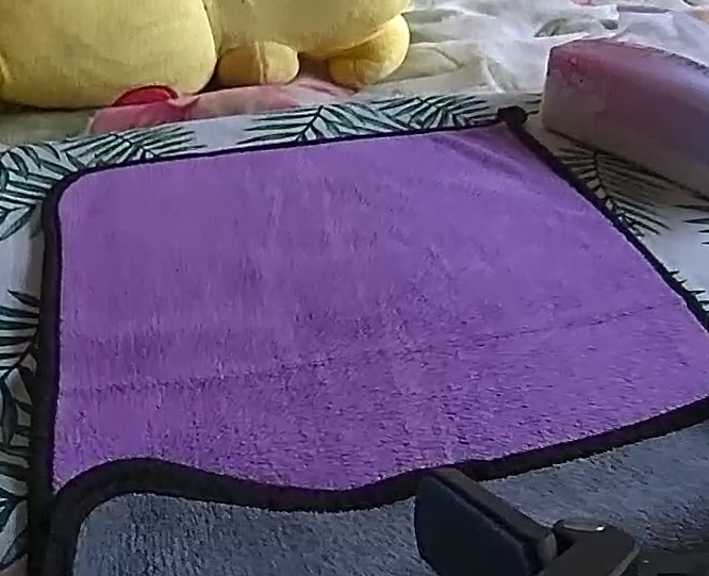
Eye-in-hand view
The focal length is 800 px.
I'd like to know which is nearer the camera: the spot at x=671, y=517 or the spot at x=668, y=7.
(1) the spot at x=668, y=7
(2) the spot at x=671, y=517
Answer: 2
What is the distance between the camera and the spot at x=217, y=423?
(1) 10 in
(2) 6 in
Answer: 1
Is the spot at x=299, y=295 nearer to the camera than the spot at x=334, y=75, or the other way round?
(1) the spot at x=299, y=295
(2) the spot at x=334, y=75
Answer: 1
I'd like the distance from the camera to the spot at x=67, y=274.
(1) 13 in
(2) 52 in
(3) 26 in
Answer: 1
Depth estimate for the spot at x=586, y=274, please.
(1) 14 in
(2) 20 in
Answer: 1
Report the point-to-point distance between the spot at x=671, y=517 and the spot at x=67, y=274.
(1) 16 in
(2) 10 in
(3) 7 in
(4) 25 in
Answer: 2
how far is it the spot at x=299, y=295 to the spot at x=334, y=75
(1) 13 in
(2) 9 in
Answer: 1
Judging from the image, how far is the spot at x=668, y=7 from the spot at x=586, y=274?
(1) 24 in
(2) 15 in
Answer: 1
